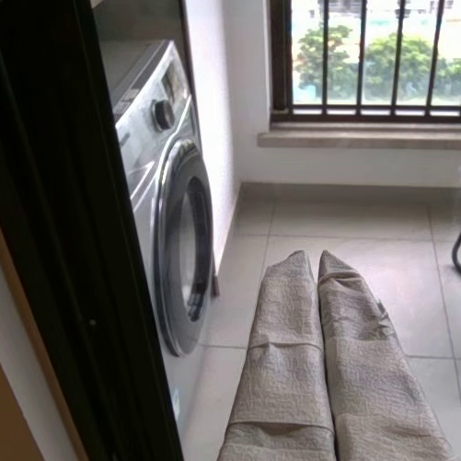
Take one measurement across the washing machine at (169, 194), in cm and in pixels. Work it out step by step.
True span ≈ 79.3 cm
Edges: (140, 41), (202, 360)
Apparent span = √((202 − 140)² + (360 − 41)²) = 325 px
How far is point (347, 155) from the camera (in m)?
2.101
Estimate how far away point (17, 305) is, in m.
0.685
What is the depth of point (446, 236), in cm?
206.1
